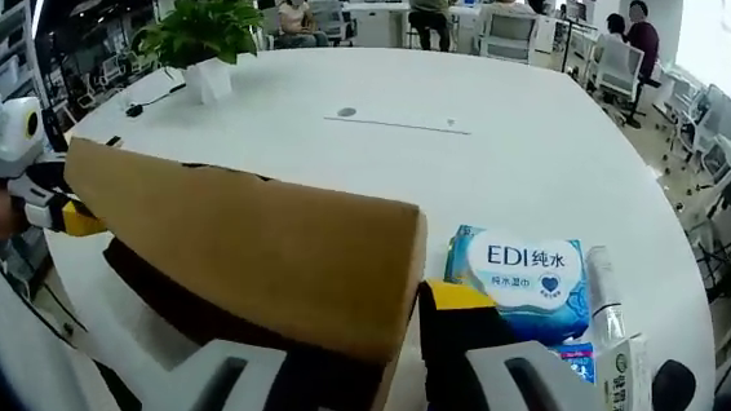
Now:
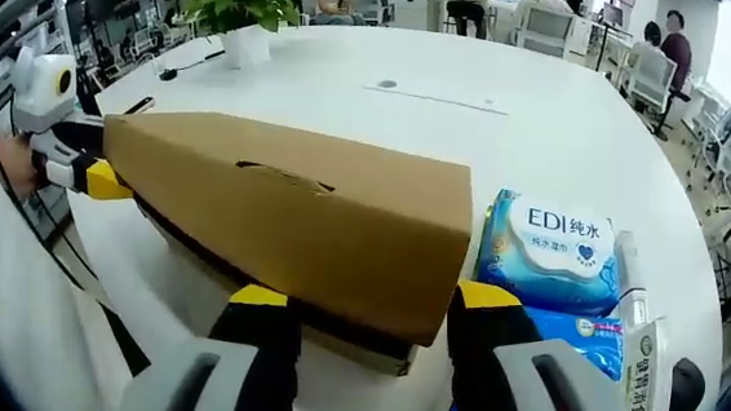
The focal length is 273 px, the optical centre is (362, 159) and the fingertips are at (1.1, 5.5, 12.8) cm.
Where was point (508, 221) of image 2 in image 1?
[467, 261]
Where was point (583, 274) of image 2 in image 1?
[547, 307]
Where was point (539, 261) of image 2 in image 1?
[499, 300]
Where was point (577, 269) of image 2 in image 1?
[541, 302]
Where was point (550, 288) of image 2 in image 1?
[515, 321]
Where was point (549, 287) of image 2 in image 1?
[514, 320]
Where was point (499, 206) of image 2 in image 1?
[458, 243]
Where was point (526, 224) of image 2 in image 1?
[485, 263]
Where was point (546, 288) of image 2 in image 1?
[511, 321]
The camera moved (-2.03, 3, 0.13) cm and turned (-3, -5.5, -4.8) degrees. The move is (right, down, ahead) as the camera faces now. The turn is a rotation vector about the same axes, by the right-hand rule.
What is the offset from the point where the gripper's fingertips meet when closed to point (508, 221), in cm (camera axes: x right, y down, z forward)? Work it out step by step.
In image 1: (467, 261)
Lens distortion: too large to triangulate
Depth ≈ 19.4 cm
Right of the camera ≈ 11.8 cm
Down from the camera ≈ 5.0 cm
Offset = (right, down, depth) - fingertips = (11.8, 5.0, 19.4) - (1.1, 5.5, 12.8) = (10.7, -0.5, 6.6) cm
Would the fingertips close on that exact spot? no
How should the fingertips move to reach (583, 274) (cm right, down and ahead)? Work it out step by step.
In image 1: (547, 307)
Lens distortion: too large to triangulate
Depth ≈ 13.9 cm
Right of the camera ≈ 16.4 cm
Down from the camera ≈ 8.6 cm
Offset = (right, down, depth) - fingertips = (16.4, 8.6, 13.9) - (1.1, 5.5, 12.8) = (15.3, 3.1, 1.1) cm
Would the fingertips close on that exact spot? no
